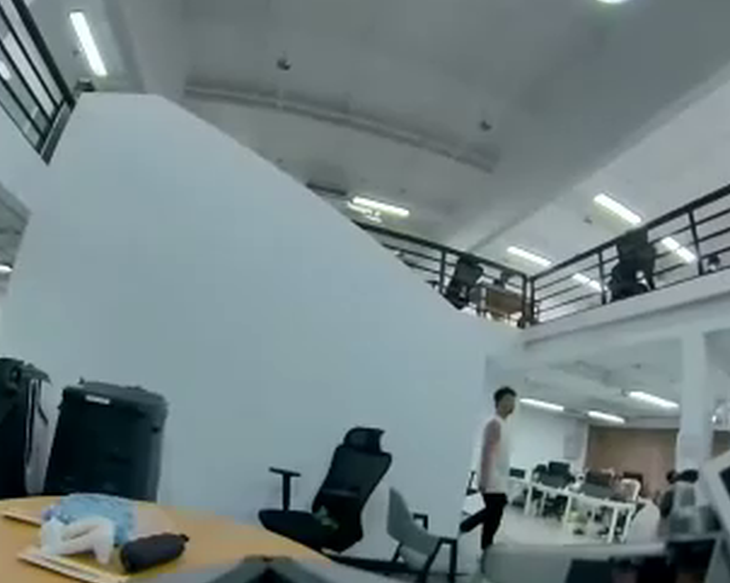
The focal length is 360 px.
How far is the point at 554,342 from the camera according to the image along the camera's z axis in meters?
4.673

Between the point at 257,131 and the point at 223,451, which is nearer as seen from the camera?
the point at 223,451

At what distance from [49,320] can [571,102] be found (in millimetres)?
6489

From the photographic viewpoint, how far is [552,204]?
21.370ft

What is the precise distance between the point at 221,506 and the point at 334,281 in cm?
186.7

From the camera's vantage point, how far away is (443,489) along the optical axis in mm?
2699

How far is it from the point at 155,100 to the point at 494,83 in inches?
171.11

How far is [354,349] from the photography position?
2.753m

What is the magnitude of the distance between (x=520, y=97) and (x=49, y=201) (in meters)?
5.787

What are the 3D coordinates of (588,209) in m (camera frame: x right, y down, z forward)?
(4.077, -1.599, 6.616)

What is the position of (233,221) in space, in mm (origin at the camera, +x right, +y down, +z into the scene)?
(-973, -563, 2690)

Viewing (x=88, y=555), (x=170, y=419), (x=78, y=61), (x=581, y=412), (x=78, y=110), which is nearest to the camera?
(x=88, y=555)

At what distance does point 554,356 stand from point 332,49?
4937mm

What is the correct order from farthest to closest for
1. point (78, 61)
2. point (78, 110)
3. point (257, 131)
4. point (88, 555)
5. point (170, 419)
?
point (257, 131)
point (78, 61)
point (78, 110)
point (170, 419)
point (88, 555)

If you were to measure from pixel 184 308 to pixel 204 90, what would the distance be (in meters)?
4.583

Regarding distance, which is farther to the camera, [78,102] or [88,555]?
[78,102]

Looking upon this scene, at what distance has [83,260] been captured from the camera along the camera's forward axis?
7.226 feet

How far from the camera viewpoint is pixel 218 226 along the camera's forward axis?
2.639m

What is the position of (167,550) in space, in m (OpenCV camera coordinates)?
(-0.373, 0.505, 0.525)

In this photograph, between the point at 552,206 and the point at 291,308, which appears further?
the point at 552,206

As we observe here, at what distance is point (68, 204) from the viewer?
2280mm

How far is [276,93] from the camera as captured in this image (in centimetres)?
549.9

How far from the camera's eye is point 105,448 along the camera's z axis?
53.80 inches
